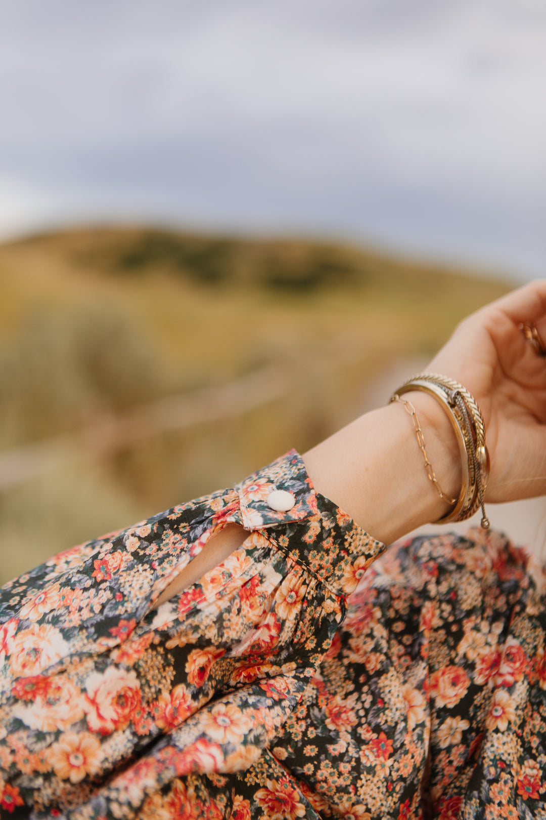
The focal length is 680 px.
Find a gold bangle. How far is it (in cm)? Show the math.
Position in the image: (465, 439)
Edges: (437, 373), (485, 527)
Span in pixels = sqrt((485 - 437)^2 + (527 - 373)^2) = 161 px
Real span ≈ 6.7 cm
Depth = focal length * real span / span in pixels = 680 * 6.7 / 161 = 28.3 cm
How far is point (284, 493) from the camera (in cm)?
25.2
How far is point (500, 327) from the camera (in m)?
0.329
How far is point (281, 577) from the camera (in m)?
0.247
